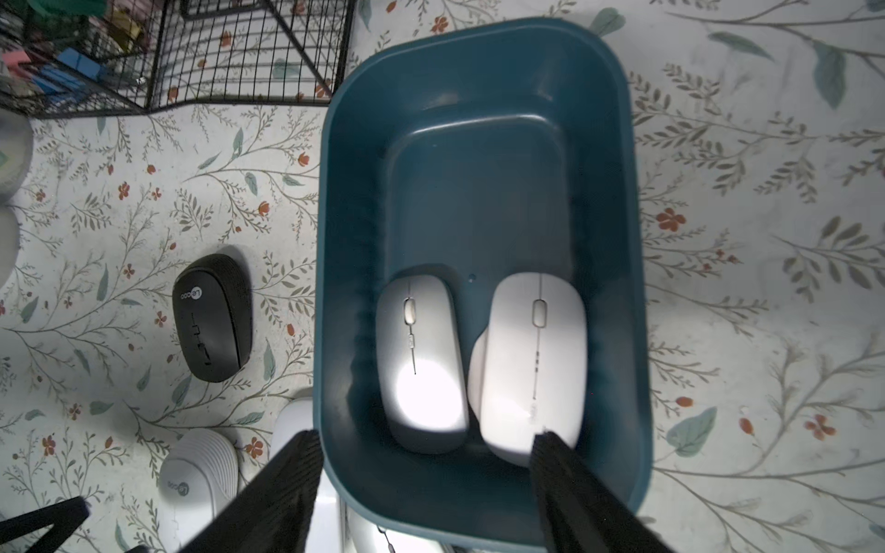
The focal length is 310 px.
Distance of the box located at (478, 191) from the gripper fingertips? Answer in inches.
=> Around 6.7 inches.
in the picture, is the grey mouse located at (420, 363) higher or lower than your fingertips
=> Higher.
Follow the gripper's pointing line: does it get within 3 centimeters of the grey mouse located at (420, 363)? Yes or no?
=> No.
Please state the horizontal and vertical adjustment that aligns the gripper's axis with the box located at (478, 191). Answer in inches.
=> Right by 1.3 inches, up by 1.4 inches.
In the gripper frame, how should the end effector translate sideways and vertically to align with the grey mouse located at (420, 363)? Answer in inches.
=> Left by 0.3 inches, down by 2.1 inches.
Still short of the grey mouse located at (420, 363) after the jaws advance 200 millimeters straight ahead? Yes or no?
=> No.
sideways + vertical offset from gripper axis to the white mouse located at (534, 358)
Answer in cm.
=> Right by 6.1 centimeters, down by 3.8 centimeters.
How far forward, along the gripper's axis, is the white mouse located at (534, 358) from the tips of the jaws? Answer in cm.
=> Around 8.0 centimeters.
